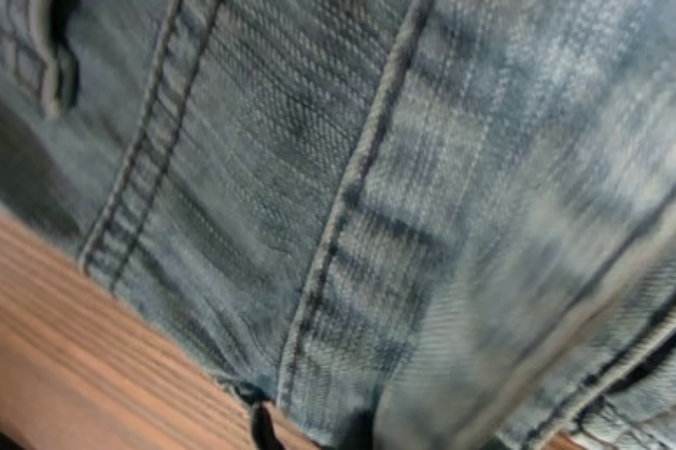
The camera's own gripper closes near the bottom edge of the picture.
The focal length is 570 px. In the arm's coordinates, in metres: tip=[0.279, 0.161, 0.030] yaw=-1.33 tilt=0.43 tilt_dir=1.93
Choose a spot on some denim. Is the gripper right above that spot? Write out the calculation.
Denim: pixel (463, 160)
Going straight down, the gripper lands at: (483, 326)
Gap right in the image ≈ -0.008 m
Gap up in the image ≈ 0.036 m
Image right, in the arm's axes = (cos(yaw), sin(yaw)) = (cos(-1.33), sin(-1.33)) = (0.238, -0.971)
Image up, in the arm's axes = (-sin(yaw), cos(yaw)) = (0.971, 0.238)
Move = gap right × image right + gap up × image up = -0.008 × (0.238, -0.971) + 0.036 × (0.971, 0.238) = (0.033, 0.016) m
New position = tip + move = (0.279, 0.161) + (0.033, 0.016) = (0.312, 0.177) m
Length of the move = √(0.033² + 0.016²) = 0.037 m
Lined up (within 0.02 m)? 0.037 ≥ 0.02, so no
